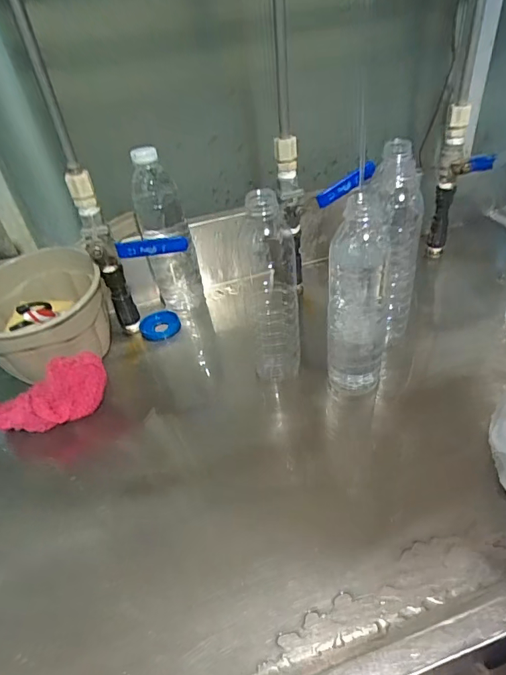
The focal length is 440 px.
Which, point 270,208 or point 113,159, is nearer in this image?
point 270,208

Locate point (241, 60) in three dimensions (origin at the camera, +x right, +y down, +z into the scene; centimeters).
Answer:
(-1.2, -46.5, 88.5)

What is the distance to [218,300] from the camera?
0.704 meters

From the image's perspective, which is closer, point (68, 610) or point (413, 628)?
point (413, 628)

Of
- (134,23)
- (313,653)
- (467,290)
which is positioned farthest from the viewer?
(134,23)

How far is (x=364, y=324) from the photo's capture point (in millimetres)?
474

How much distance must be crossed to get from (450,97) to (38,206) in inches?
26.50

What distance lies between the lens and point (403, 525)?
1.186 ft

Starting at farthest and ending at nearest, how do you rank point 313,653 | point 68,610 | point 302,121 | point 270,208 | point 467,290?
point 302,121 → point 467,290 → point 270,208 → point 68,610 → point 313,653

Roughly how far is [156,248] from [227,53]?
49.9 cm

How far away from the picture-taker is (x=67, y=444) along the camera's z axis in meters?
0.512

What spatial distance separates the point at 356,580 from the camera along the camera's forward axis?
0.329m

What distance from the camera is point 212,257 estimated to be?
71.8 centimetres

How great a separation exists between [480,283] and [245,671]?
594 millimetres

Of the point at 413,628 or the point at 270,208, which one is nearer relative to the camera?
the point at 413,628

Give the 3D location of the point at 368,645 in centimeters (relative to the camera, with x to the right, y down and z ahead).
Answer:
(8.6, 22.7, 28.3)

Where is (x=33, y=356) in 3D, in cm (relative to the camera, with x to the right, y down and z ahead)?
(-25.4, 2.9, 54.1)

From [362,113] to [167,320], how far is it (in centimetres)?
42.1

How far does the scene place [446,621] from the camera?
288mm

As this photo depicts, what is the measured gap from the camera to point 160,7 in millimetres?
847

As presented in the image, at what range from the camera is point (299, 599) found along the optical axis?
321 millimetres

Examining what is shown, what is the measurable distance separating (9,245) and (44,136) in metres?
0.173

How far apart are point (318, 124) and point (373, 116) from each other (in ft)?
0.298
